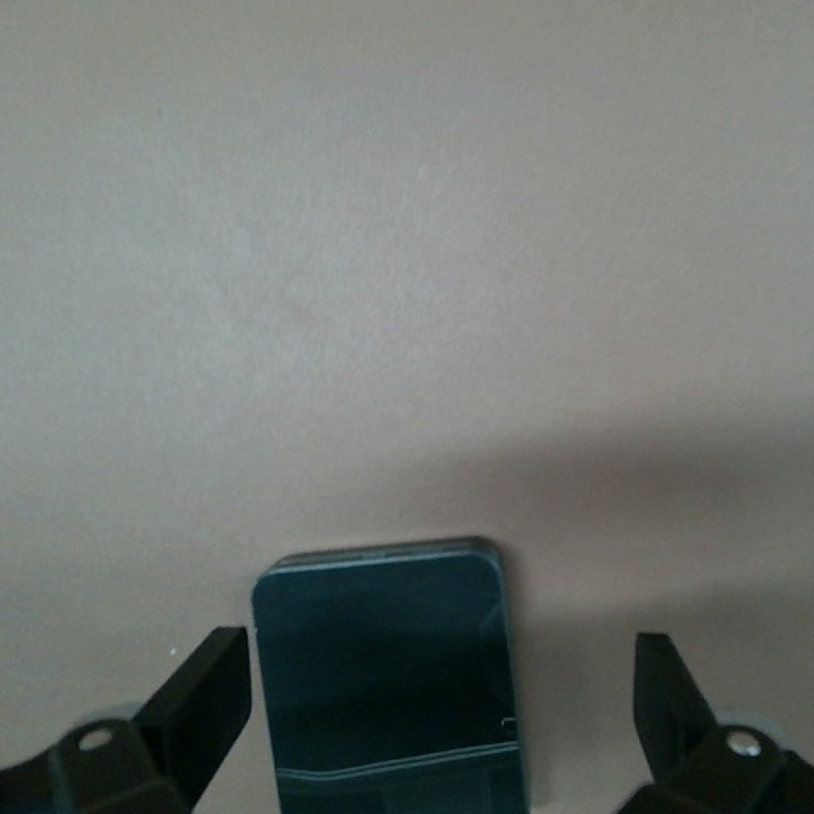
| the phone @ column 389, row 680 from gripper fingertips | 32 mm |
